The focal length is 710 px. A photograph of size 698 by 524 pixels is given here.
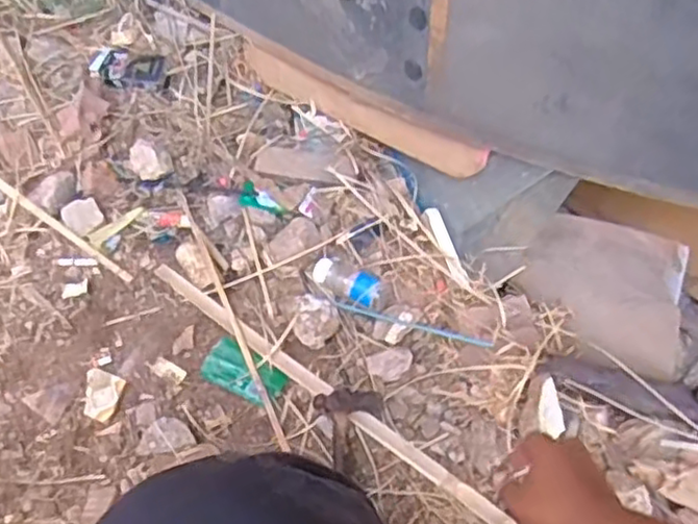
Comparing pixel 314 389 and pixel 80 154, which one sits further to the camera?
pixel 80 154

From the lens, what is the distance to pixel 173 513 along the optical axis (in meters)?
0.32

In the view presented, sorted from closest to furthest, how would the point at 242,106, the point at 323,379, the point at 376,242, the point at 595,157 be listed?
the point at 595,157
the point at 323,379
the point at 376,242
the point at 242,106

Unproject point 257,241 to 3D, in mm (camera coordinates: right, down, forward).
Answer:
(-123, -28, 959)

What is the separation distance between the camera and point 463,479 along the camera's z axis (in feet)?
2.62

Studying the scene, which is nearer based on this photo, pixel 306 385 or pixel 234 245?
pixel 306 385

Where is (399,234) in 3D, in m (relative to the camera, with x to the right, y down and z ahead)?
(0.067, -0.036, 0.943)

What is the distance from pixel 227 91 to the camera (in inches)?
42.86

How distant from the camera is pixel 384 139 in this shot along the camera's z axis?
38.23 inches

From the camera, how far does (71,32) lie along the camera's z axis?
1189 mm

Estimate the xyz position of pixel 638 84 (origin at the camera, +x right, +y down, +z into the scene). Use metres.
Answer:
(0.278, -0.170, 0.694)

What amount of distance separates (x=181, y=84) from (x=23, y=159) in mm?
259

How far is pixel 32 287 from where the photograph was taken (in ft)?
3.04

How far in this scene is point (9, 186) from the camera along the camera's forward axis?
97.8 centimetres

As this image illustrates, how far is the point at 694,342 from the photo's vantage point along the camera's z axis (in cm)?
85.7

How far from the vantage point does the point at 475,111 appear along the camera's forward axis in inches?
32.61

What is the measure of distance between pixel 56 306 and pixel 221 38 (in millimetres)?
507

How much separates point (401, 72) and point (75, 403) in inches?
21.95

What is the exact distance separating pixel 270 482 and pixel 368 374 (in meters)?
0.53

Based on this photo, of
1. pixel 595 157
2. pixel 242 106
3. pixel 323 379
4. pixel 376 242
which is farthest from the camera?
pixel 242 106

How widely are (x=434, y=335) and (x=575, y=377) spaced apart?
17.3 centimetres

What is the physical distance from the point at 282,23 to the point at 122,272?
42.5 cm

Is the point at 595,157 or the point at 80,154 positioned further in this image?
the point at 80,154
